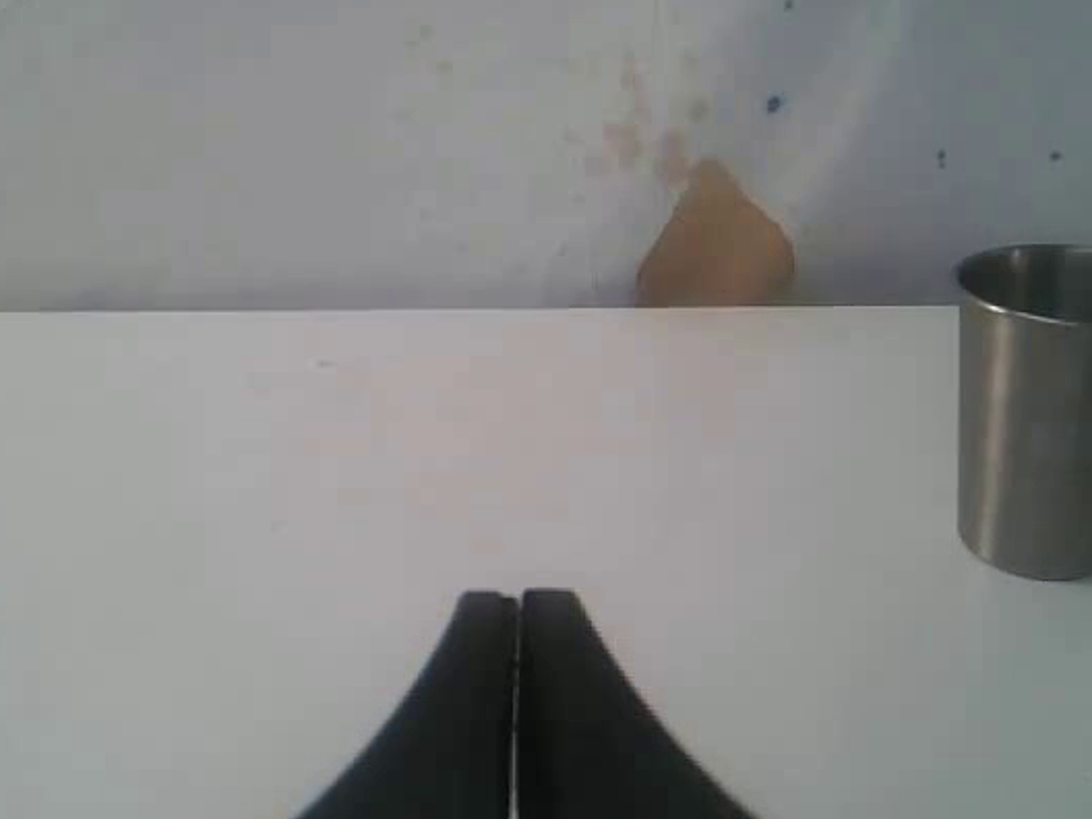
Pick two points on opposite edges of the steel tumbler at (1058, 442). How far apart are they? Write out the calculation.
Physical size ≈ 14.0 cm
Edges: (1058, 245), (1058, 580)
Apparent size = 580 - 245 = 335 px
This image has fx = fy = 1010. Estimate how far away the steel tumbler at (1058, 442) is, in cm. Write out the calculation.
Depth = focal length × physical size / apparent size = 1010 × 14.0 / 335 = 42.2 cm
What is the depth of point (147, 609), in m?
0.439
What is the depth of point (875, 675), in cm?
38.5
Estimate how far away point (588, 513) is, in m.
0.490
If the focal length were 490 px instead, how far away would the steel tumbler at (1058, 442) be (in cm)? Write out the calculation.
Depth = focal length × physical size / apparent size = 490 × 14.0 / 335 = 20.5 cm
